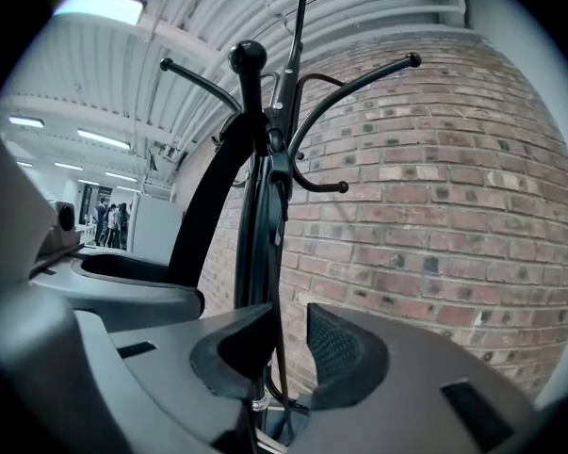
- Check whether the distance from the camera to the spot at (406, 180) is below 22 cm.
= No
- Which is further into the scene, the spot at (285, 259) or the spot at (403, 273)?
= spot at (285, 259)
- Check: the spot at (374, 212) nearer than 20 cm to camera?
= No
